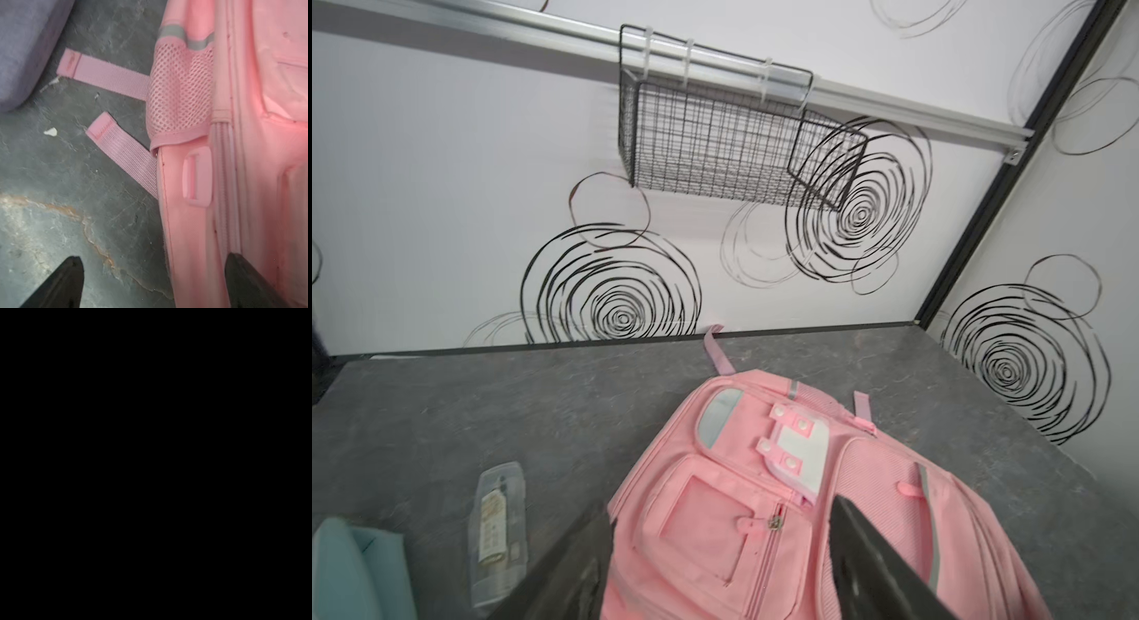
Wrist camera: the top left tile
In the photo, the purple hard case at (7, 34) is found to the left of the gripper.
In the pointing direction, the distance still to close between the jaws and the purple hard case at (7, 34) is 11 centimetres.
